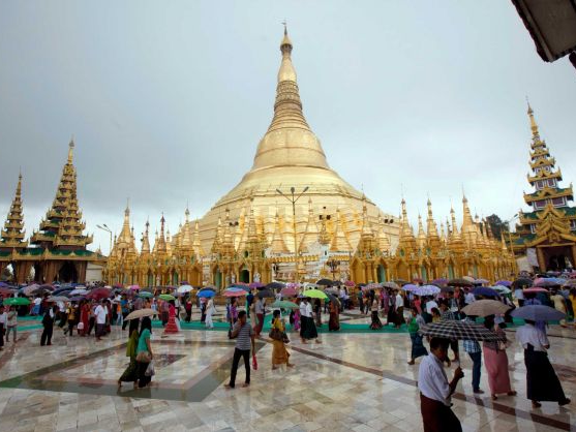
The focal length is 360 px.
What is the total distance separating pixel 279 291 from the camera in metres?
18.0

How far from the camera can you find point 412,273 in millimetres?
25176

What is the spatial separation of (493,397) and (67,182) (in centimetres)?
5808

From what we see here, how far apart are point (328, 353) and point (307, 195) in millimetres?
27923

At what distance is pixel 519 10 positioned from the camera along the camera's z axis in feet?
10.7

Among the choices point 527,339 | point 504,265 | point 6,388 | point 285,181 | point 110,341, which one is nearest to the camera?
point 527,339

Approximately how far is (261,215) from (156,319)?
17.4 meters

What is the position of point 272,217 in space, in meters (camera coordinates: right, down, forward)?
(-1.55, 0.14, 34.87)

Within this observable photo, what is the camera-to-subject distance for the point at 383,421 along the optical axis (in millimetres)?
5431

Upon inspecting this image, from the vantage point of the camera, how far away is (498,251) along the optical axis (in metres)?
35.7

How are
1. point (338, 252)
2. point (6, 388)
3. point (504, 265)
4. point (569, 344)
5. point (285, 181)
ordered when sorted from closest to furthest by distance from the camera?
point (6, 388), point (569, 344), point (338, 252), point (504, 265), point (285, 181)

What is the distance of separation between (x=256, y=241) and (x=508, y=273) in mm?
24315

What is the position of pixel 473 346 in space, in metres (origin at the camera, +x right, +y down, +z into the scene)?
(3.37, 2.39, 6.60)

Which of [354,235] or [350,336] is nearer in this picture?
[350,336]

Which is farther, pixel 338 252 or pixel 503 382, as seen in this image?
pixel 338 252

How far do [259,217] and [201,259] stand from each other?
7.44 meters

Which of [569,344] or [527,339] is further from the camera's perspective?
[569,344]

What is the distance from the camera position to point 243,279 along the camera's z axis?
2686 cm

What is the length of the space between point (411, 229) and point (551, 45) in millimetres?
26177

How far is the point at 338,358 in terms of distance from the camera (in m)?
9.49

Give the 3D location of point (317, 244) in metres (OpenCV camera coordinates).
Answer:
(2.30, 2.19, 27.59)

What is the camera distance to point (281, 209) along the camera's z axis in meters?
35.9

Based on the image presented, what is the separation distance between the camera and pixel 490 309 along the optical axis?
21.8 feet
